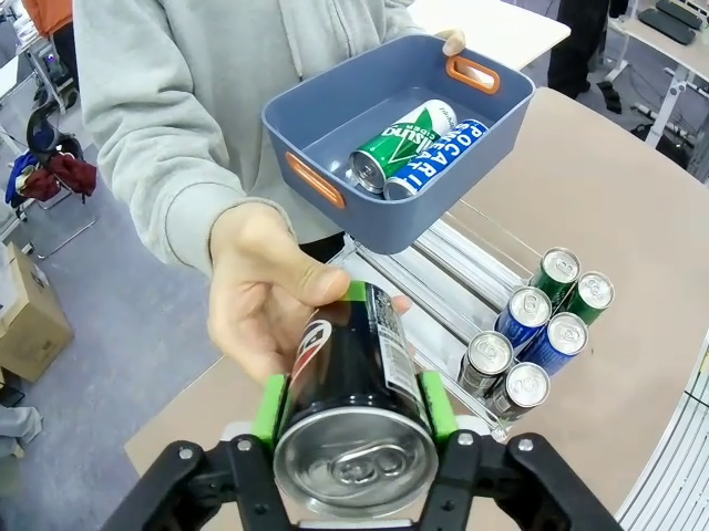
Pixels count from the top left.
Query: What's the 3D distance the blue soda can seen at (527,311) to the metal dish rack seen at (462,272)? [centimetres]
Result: 19.4 cm
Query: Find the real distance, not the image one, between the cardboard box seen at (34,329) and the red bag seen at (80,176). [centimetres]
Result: 92.8 cm
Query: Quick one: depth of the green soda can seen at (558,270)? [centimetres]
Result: 44.8 cm
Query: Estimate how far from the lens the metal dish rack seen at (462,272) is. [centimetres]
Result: 61.2 cm
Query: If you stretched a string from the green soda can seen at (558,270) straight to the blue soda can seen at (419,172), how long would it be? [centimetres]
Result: 22.7 cm
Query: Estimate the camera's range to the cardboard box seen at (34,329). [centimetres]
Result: 139.1 cm
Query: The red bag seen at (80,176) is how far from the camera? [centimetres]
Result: 184.8 cm
